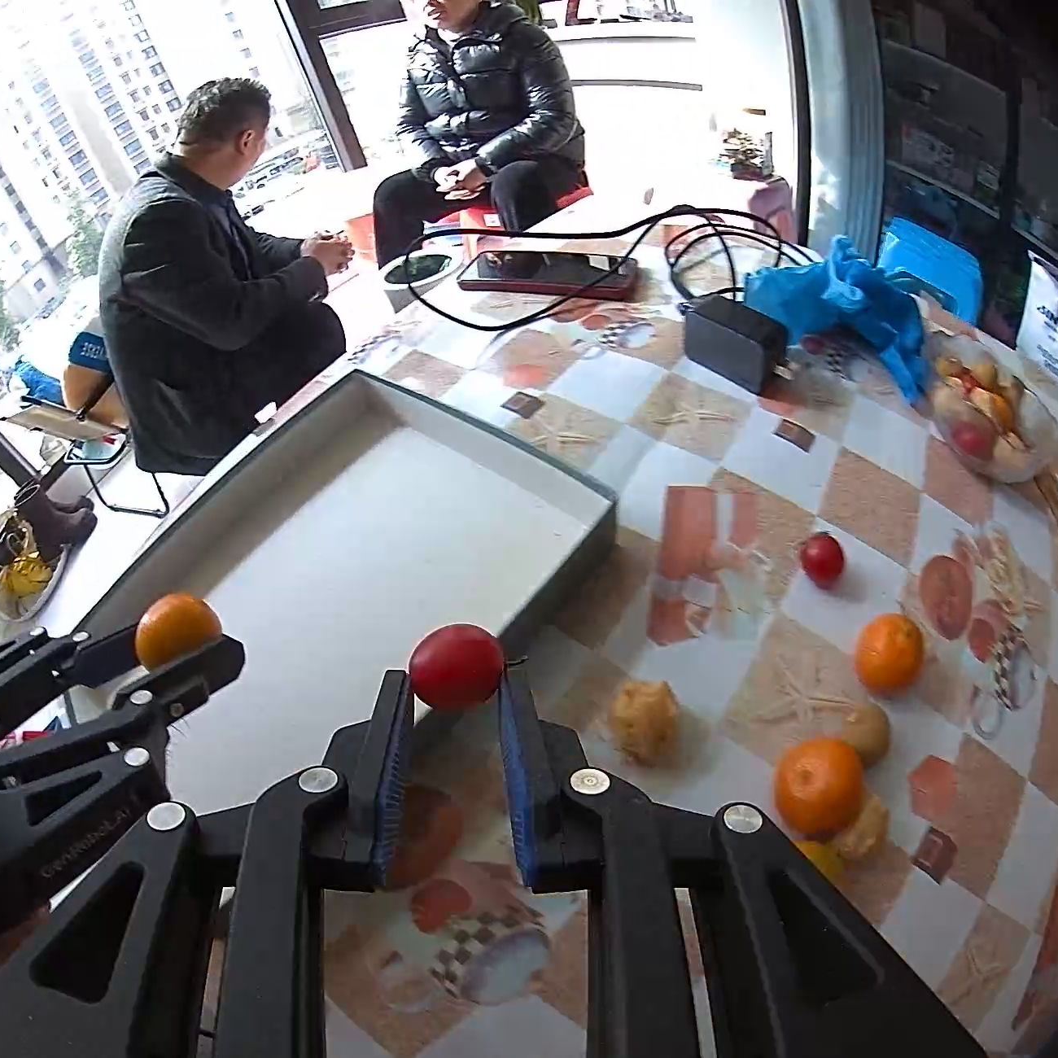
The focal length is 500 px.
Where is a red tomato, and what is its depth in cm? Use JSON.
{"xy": [455, 666], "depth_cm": 11.9}
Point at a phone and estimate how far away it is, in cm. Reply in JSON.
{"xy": [548, 272], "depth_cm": 39.2}
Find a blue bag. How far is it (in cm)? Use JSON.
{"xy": [850, 298], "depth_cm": 22.8}
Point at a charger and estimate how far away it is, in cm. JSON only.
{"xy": [735, 340], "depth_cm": 25.7}
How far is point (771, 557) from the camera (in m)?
0.212
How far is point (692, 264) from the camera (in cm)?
37.7
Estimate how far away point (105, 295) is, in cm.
64.4
